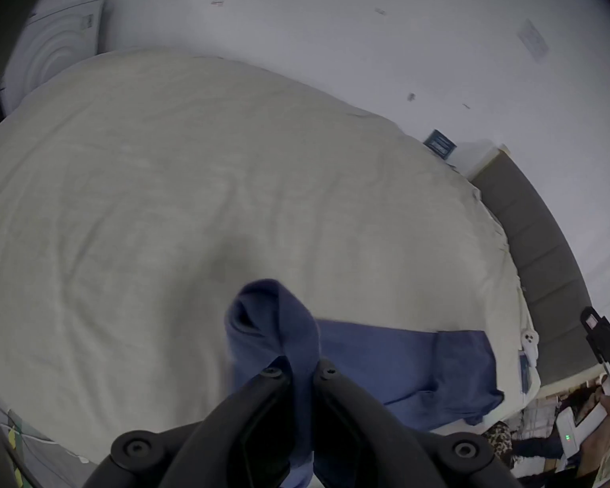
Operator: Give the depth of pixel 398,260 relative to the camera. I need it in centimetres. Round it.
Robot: 40
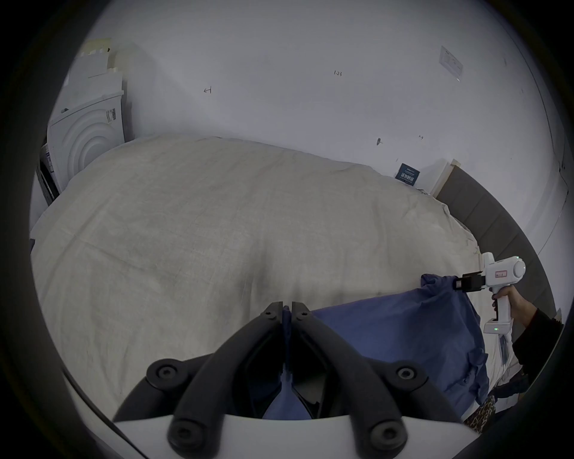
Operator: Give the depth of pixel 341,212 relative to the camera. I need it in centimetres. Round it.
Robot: 44
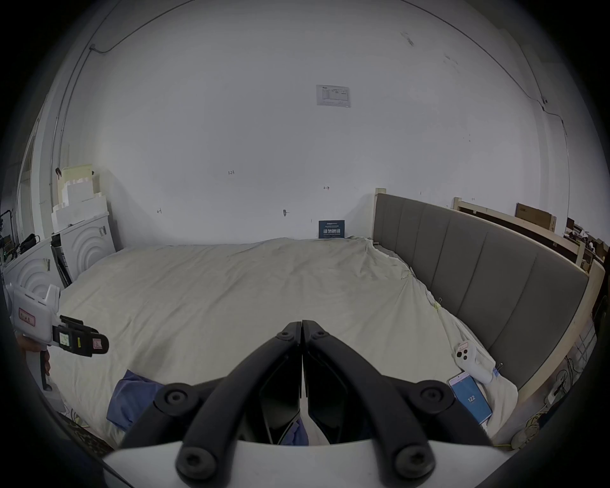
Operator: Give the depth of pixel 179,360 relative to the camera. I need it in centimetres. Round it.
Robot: 32
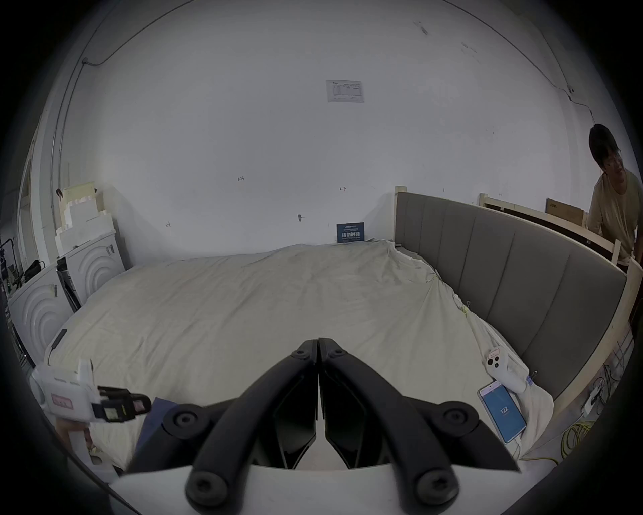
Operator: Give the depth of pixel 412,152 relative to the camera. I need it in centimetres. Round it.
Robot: 102
